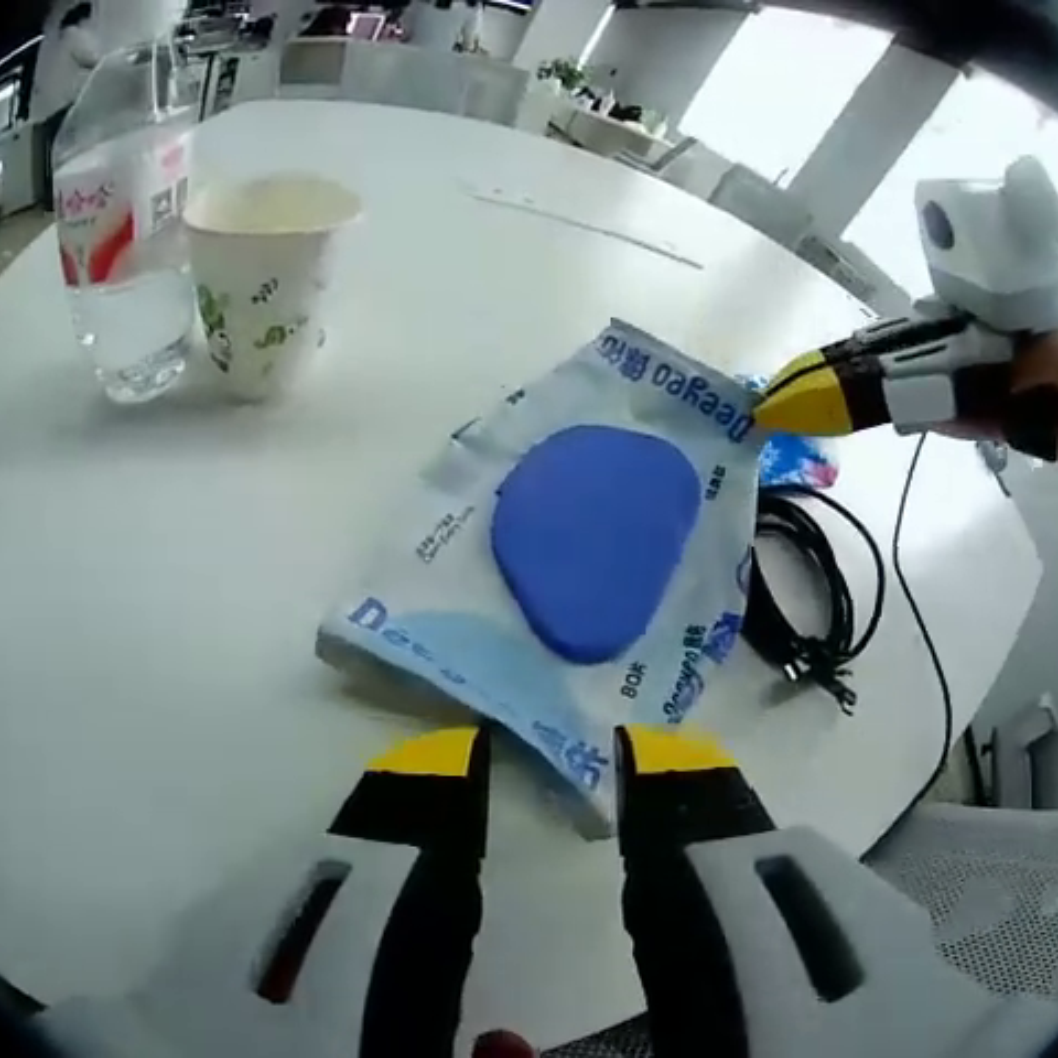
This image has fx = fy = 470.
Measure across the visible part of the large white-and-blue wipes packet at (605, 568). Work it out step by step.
True span ≈ 13.8 cm
Opposite edges: (436, 457), (731, 651)
Apparent span = √((731 − 436)² + (651 − 457)²) = 353 px
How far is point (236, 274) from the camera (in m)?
0.111
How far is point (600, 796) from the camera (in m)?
0.127
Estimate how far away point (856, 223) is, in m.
1.905
